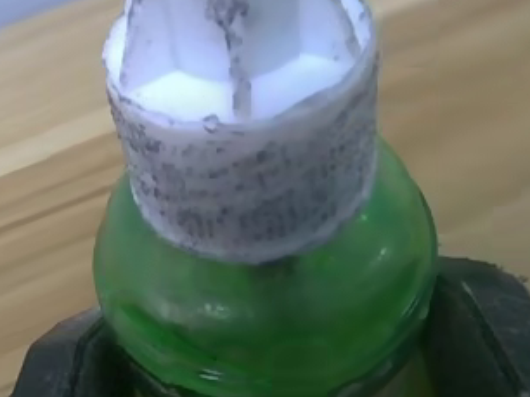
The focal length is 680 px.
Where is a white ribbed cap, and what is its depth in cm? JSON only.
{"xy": [241, 49], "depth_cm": 5.8}
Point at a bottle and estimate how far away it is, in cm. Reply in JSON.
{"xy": [264, 253], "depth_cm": 6.6}
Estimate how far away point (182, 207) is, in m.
0.064
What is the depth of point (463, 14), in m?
0.157
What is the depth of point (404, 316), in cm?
7.7
